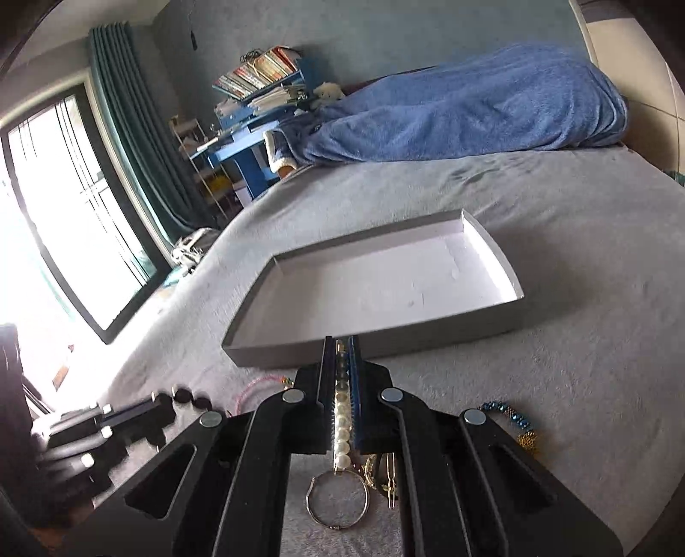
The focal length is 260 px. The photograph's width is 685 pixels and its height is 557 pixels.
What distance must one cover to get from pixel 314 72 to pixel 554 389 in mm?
1847

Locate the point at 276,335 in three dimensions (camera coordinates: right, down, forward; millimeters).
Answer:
(-73, 63, 295)

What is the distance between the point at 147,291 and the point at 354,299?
6.712ft

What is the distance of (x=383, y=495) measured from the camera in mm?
126

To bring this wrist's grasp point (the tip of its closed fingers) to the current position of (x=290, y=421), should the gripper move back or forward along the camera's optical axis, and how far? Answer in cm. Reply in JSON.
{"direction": "back", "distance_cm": 5.6}

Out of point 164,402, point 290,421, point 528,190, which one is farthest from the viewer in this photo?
point 528,190

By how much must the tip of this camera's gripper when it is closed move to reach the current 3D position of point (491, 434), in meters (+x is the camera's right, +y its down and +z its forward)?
(0.042, 0.007, -0.073)

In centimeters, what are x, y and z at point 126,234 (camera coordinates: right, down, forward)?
(-162.0, -35.8, 150.0)

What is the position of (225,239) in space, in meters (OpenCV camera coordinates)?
(-0.288, -0.105, 0.619)

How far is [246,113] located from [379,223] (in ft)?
5.223

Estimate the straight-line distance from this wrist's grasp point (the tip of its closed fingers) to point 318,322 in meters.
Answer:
0.164

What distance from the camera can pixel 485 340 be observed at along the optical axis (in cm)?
19.7

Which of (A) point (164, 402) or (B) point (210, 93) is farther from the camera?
(B) point (210, 93)

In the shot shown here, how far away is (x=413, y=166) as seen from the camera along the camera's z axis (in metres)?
0.693

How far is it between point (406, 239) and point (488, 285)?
5.40 inches

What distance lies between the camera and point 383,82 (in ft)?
2.914

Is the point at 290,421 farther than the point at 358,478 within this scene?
No

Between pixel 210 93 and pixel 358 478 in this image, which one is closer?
pixel 358 478

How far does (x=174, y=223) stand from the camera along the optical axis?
1.646 m

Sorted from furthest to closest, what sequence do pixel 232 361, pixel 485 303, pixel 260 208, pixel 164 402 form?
pixel 260 208 → pixel 232 361 → pixel 485 303 → pixel 164 402

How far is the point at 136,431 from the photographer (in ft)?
0.322

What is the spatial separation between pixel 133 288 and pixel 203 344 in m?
1.904

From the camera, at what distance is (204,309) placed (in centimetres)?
40.4

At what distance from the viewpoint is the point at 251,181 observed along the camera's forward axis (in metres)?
1.773

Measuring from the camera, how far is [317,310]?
0.310 metres

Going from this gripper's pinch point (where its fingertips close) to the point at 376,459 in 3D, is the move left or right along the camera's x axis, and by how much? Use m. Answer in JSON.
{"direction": "right", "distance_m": 0.024}

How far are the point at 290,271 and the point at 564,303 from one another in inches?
14.43
